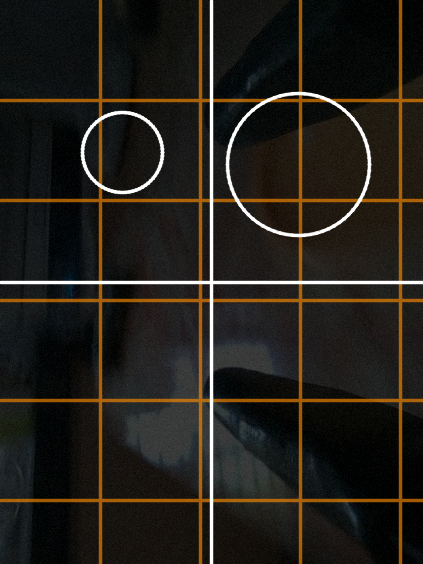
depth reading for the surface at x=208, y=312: 386 mm
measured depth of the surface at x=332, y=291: 242 mm
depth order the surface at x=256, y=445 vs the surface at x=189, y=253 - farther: The surface at x=189, y=253
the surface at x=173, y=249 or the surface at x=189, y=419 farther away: The surface at x=173, y=249
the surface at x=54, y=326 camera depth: 998 mm
